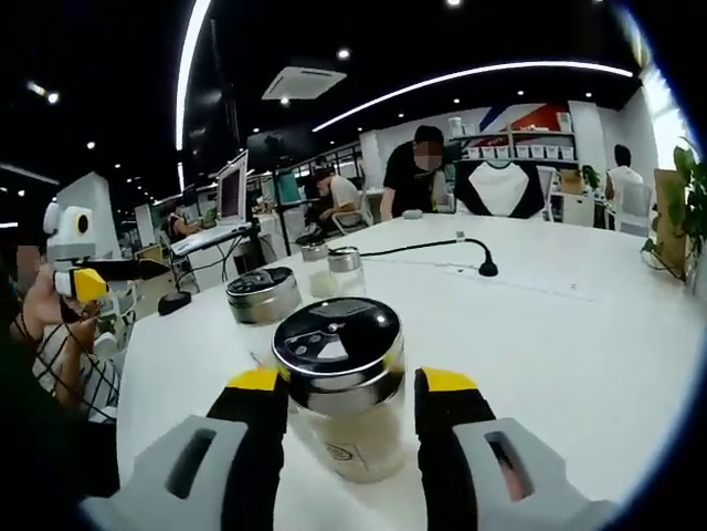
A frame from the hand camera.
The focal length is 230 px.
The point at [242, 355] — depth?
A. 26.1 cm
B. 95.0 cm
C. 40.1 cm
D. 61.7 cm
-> A
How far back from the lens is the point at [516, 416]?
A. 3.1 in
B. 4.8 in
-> B
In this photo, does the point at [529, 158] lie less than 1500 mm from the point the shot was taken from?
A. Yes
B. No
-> B
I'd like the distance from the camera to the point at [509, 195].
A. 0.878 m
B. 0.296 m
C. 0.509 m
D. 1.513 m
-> A
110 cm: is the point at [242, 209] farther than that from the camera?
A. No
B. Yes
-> A
